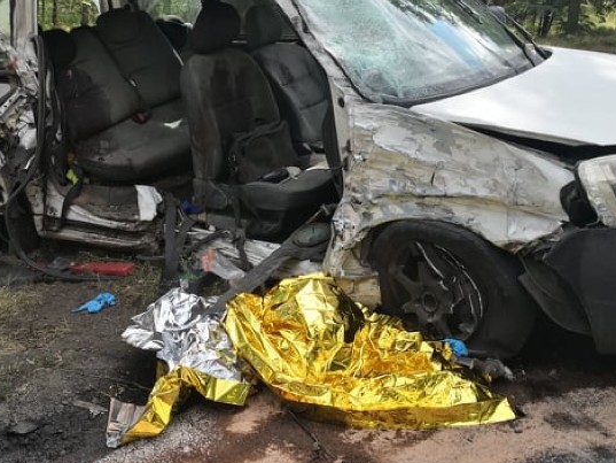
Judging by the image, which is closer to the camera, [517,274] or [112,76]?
[517,274]

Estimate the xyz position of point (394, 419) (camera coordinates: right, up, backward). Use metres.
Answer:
(0.37, -0.80, -3.50)

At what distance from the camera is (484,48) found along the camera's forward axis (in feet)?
14.7

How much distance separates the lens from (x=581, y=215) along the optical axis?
11.1 ft

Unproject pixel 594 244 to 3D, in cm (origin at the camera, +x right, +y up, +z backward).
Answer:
(115, -5, -331)

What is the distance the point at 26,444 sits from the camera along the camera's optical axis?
3.52m

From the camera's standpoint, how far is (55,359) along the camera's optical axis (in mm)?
4211

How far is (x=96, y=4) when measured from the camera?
21.2 feet

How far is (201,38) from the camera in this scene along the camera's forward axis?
4.92 m

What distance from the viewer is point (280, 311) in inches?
157

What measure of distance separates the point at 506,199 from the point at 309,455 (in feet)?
4.47

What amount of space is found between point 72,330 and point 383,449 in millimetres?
2063

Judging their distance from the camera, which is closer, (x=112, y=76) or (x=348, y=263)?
(x=348, y=263)

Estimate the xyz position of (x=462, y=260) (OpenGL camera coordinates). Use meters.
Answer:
(0.70, -0.13, -3.69)

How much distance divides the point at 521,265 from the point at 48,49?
350 cm

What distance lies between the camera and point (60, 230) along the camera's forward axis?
5.45 metres

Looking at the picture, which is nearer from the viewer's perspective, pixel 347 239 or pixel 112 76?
pixel 347 239

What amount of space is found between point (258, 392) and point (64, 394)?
95 cm

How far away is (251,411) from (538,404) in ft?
4.15

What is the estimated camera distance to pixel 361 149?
380cm

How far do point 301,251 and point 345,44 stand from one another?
1.11m
